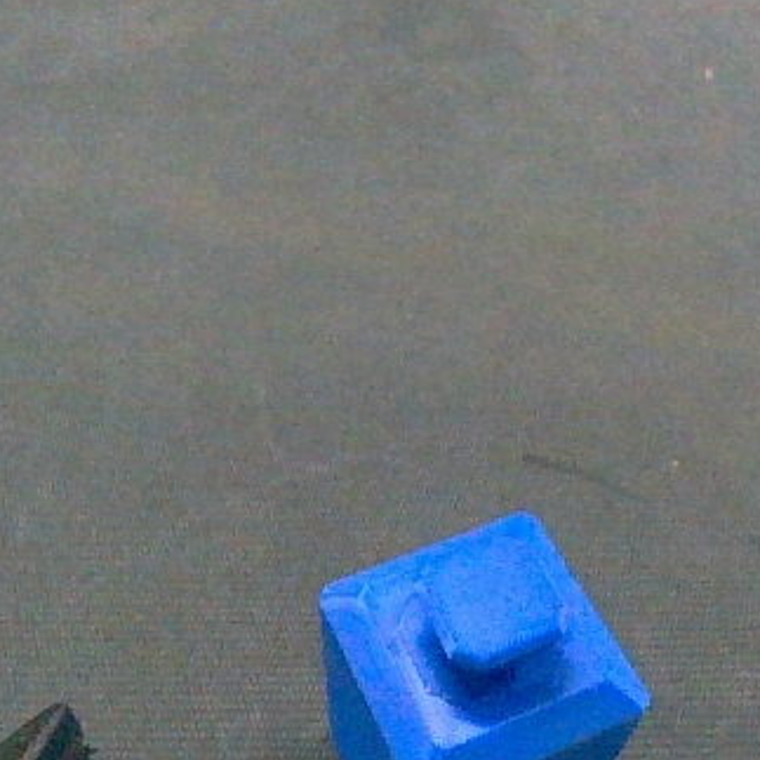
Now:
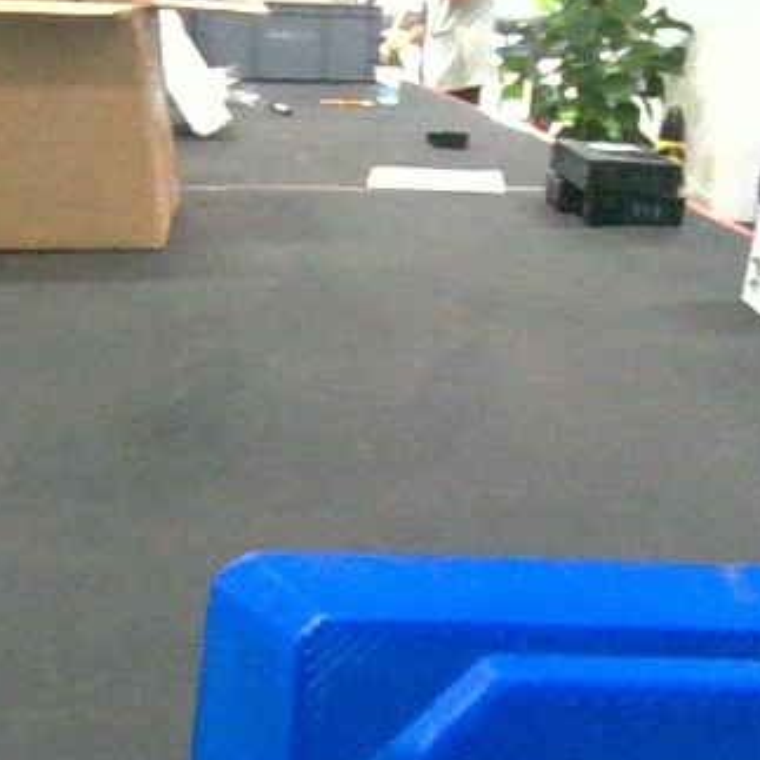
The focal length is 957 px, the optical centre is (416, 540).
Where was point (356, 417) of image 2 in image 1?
[696, 23]
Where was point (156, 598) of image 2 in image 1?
[411, 321]
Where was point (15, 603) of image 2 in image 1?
[200, 303]
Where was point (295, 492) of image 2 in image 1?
[612, 150]
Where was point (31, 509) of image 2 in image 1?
[219, 135]
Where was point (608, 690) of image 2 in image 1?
moved
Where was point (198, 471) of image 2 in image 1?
[463, 95]
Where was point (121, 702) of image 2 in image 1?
[367, 512]
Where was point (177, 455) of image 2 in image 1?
[430, 62]
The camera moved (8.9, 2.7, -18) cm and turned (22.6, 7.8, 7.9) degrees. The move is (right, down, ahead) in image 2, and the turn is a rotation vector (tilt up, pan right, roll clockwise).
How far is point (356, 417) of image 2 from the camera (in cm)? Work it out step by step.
In image 1: (696, 23)
Lens distortion: small
Without the rotation = (696, 23) rotated by (-22.6, -7.8, -7.9) degrees = (495, 430)
Disparity in x = 495 - 356 = 139 px
Pixels from centre = 495 - 416 = 79 px
Depth = (focal length · move right - pixels from centre · move ahead) / disparity = (957 · 8.9 - 79 · (-18)) / 139 = (8517.3 - (-1422)) / 139 = 9939.3 / 139 = 71.5 cm
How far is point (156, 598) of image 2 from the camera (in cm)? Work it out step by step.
In image 1: (411, 321)
Lens distortion: small
Without the rotation = (411, 321) rotated by (-22.6, -7.8, -7.9) degrees = (275, 715)
Disparity in x = 275 - 156 = 119 px
Pixels from centre = 275 - 416 = -141 px
Depth = (focal length · move right - pixels from centre · move ahead) / disparity = (957 · 8.9 - (-141) · (-18)) / 119 = (8517.3 - 2538) / 119 = 5979.3 / 119 = 50.2 cm
